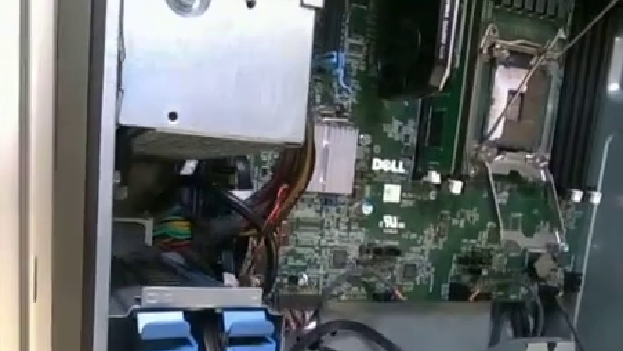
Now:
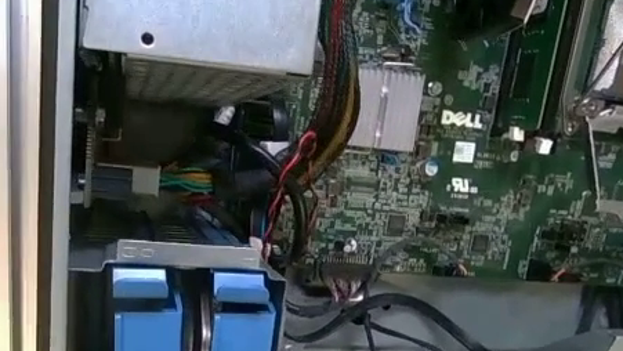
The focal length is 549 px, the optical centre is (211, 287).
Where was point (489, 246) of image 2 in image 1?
[417, 273]
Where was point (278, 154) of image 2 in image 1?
[245, 201]
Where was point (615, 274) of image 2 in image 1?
[516, 291]
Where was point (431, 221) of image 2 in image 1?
[368, 254]
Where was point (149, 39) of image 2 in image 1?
[174, 116]
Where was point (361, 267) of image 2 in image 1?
[312, 298]
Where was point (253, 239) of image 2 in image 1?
[228, 277]
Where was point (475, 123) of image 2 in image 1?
[399, 168]
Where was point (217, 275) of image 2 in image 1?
[227, 314]
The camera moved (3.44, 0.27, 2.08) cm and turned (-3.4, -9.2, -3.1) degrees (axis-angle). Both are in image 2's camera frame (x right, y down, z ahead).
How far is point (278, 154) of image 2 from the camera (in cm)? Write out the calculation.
Same point in image 1: (245, 201)
Lens distortion: small
Without the rotation = (245, 201) rotated by (3.4, 9.2, 3.1) degrees = (342, 169)
Parallax in x = 342 - 278 = 64 px
Pixels from centre = 342 - 211 = 131 px
Depth = (focal length · move right - pixels from centre · move ahead) / parallax = (549 · 3.44 - 131 · 2.08) / 64 = (1888.56 - 272.48) / 64 = 1616.08 / 64 = 25.3 cm
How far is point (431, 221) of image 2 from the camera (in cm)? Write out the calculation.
Same point in image 1: (368, 254)
Lens distortion: small
Without the rotation = (368, 254) rotated by (3.4, 9.2, 3.1) degrees = (473, 230)
Parallax in x = 473 - 431 = 42 px
Pixels from centre = 473 - 211 = 262 px
Depth = (focal length · move right - pixels from centre · move ahead) / parallax = (549 · 3.44 - 262 · 2.08) / 42 = (1888.56 - 544.96) / 42 = 1343.6 / 42 = 32.0 cm
